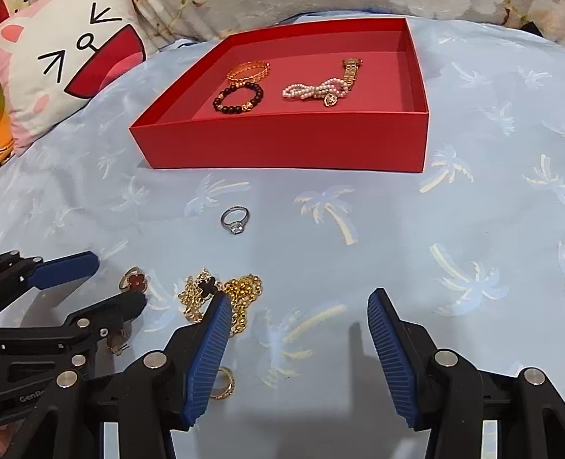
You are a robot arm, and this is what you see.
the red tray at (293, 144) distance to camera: 0.215m.
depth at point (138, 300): 0.172m.
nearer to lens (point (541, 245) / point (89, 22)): Point (541, 245).
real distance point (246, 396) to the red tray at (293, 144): 0.162m.
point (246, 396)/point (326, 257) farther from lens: Point (326, 257).
